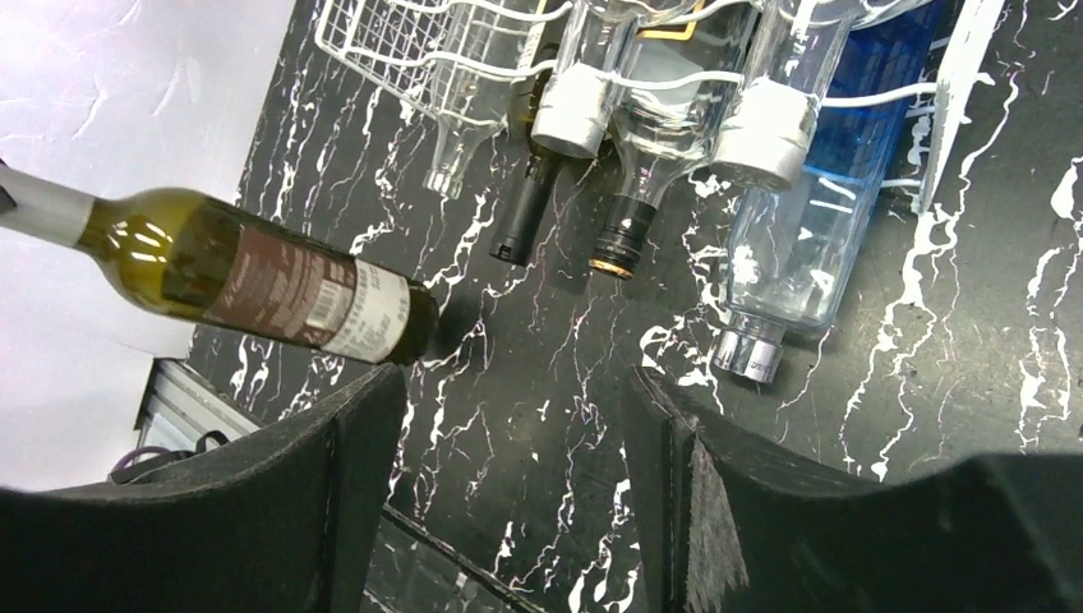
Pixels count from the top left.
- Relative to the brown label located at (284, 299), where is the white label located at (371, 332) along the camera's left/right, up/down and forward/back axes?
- Right: 3.6 cm, down: 2.2 cm, forward: 5.1 cm.
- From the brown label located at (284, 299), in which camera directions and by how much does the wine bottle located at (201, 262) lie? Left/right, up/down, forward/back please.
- Left: 2.7 cm, up: 1.9 cm, back: 3.8 cm.
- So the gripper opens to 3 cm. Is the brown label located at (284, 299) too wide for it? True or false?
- True.
